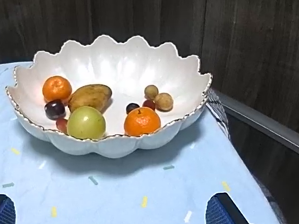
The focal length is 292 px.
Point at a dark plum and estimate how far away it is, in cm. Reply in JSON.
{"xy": [55, 109], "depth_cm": 41.2}
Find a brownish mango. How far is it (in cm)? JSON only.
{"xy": [90, 96], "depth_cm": 40.0}
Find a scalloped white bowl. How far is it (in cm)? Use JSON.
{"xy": [112, 71], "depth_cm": 50.6}
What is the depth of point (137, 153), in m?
0.363
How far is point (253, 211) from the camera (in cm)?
27.1
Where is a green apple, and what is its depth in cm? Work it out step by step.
Pixel: (87, 123)
Edges: (67, 123), (105, 123)
Size in pixels = 105 - 67 = 38 px
Actual size ≈ 4.7 cm
Depth = focal length · actual size / size in pixels = 292 · 4.7 / 38 = 36.1 cm
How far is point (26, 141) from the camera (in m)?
0.393
